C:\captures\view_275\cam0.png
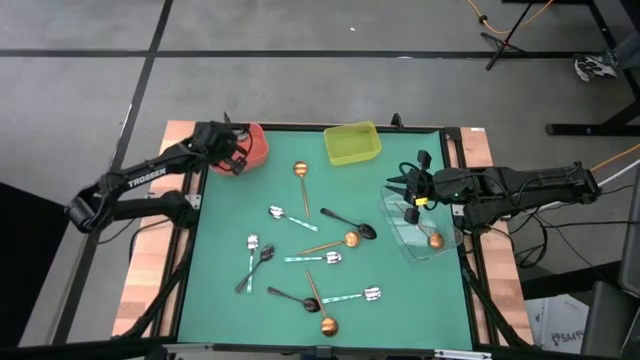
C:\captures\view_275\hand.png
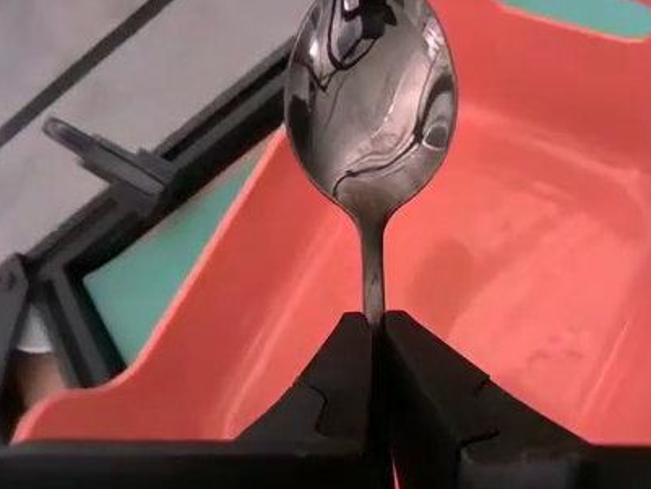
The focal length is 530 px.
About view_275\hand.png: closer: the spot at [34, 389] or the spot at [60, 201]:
the spot at [34, 389]
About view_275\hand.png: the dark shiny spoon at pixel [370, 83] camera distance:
5 inches
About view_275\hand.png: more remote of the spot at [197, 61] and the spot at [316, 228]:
the spot at [197, 61]
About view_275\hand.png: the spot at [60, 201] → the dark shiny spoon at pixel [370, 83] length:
59 inches
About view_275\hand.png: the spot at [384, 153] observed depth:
5 inches
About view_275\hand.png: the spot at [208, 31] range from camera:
57 inches
